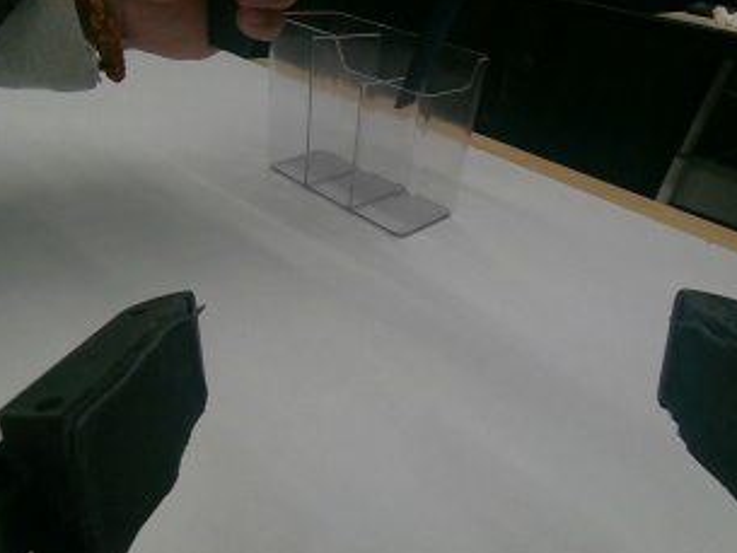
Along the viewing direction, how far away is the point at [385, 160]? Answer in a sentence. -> I'd estimate 0.300 m.
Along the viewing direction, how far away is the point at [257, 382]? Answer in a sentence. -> I'd estimate 0.208 m.
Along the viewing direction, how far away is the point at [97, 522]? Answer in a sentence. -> I'd estimate 0.061 m.
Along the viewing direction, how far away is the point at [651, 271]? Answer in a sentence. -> I'd estimate 0.325 m.
